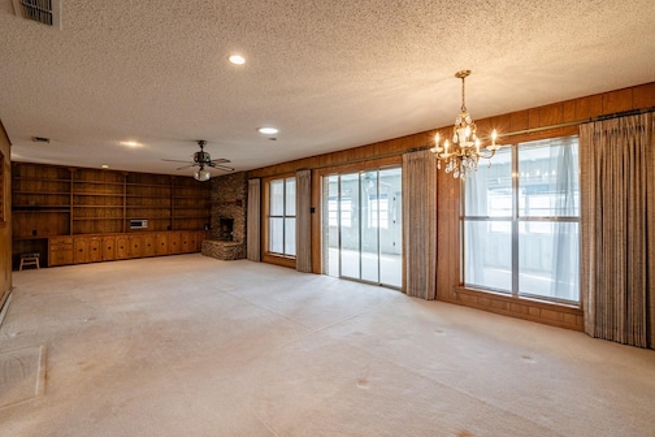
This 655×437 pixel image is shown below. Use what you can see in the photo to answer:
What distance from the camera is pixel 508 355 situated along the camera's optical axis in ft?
10.3

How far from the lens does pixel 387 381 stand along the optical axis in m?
2.62

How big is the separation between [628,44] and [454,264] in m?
3.16

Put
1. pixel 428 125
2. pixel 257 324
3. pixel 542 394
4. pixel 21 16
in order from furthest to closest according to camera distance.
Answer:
pixel 428 125
pixel 257 324
pixel 542 394
pixel 21 16

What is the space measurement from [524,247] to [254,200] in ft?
22.6

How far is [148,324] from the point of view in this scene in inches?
153

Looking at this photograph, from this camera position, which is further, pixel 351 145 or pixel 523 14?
pixel 351 145

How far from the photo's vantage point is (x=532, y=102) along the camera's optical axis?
388 cm

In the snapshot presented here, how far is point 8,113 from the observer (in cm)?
401

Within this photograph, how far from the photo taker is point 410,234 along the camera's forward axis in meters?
5.28

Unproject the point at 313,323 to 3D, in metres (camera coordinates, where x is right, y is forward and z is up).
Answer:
(-0.19, 3.97, -1.34)

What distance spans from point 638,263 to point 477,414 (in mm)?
2662

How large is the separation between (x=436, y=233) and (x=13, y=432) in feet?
16.3

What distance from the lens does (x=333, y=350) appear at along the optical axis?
3.18 m

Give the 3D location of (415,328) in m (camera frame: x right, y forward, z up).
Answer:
(1.07, 3.85, -1.35)

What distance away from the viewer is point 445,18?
84.2 inches

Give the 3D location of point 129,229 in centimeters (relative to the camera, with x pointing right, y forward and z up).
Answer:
(-638, 977, -36)

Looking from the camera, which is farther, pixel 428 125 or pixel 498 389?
pixel 428 125

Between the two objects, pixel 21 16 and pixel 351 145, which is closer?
pixel 21 16

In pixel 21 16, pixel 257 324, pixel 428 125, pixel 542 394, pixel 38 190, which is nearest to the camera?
pixel 21 16

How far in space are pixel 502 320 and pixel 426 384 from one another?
2.15 m

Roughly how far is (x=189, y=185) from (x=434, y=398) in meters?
10.7

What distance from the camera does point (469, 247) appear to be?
4.75 metres
